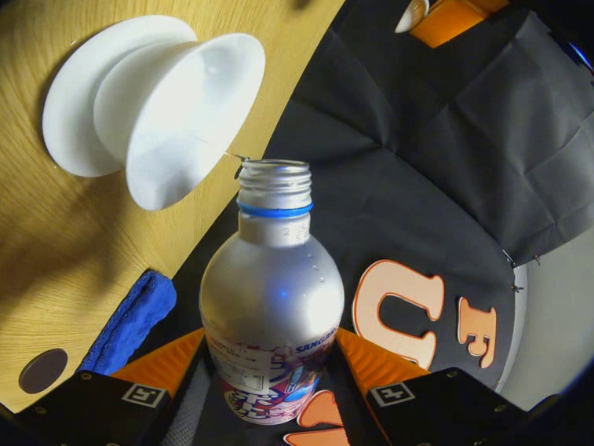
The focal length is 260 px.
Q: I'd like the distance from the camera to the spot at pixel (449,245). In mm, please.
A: Roughly 639 mm.
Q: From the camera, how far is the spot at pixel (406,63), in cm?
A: Roughly 60.0 cm.
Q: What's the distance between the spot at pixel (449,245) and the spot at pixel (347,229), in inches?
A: Roughly 13.7 in.
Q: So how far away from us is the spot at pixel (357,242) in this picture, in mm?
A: Roughly 552 mm.
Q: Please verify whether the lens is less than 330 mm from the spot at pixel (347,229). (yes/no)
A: No.
